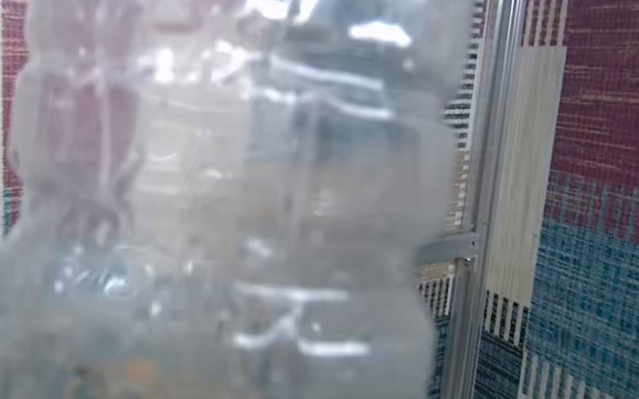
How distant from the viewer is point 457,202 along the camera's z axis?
0.88 metres

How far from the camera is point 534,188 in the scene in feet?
2.74

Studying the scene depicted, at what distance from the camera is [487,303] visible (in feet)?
3.01

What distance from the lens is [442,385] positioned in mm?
959

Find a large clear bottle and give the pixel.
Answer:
[229,95]

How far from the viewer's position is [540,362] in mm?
870

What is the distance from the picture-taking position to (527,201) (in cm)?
84.6
